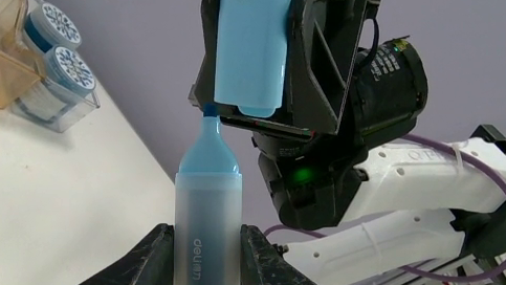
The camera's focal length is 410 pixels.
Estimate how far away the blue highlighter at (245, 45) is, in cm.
13.1
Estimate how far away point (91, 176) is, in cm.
51.5
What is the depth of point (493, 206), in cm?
40.4
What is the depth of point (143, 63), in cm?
72.1
